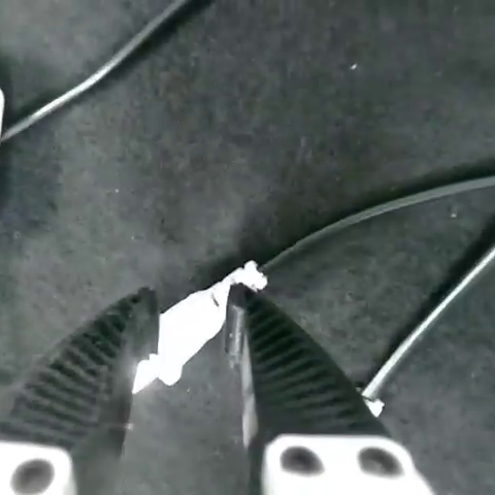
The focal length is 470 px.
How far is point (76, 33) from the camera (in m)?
0.114
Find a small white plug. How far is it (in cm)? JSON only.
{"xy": [192, 328], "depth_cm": 13.2}
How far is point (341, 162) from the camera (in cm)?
11.3
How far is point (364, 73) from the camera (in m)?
0.104
